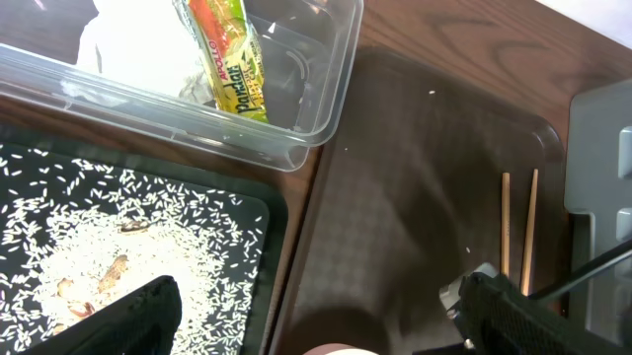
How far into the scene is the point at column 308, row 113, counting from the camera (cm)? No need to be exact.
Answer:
32
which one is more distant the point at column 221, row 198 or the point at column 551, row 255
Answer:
point at column 551, row 255
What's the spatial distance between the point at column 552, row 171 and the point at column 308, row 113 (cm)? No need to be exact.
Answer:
32
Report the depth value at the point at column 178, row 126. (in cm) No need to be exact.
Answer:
27
